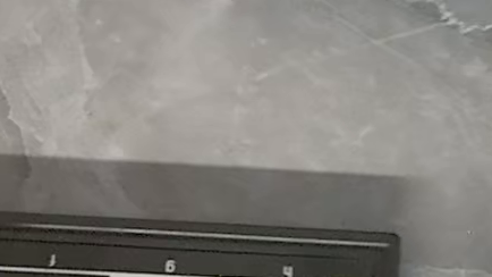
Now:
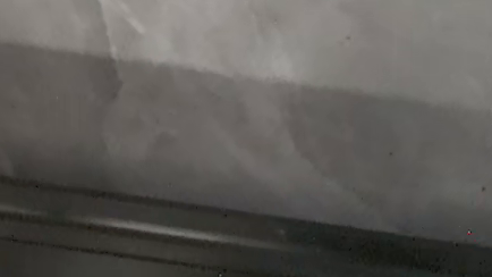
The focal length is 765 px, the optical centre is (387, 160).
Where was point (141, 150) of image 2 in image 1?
[40, 202]
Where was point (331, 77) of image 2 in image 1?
[141, 155]
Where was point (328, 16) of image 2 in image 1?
[138, 124]
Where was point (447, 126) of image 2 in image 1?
[203, 175]
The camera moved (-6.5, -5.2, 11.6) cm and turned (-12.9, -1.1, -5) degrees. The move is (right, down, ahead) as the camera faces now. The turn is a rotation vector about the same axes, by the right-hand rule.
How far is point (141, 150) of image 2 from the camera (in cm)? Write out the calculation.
Same point in image 1: (40, 202)
Lens distortion: small
Without the rotation = (40, 202) rotated by (12.9, 1.1, 5) degrees = (57, -1)
Shift in y = -1 - 150 = -151 px
Pixels from centre = -1 - 160 = -161 px
Depth = (focal length · move down - pixels from centre · move ahead) / shift = (765 · (-5.2) - (-161) · 11.6) / (-151) = (-3978 - (-1867.6)) / (-151) = -2110.4 / (-151) = 14.0 cm
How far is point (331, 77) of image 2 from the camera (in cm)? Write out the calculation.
Same point in image 1: (141, 155)
Lens distortion: small, but non-square pixels can throw off triangulation
Depth ≈ 13.4 cm
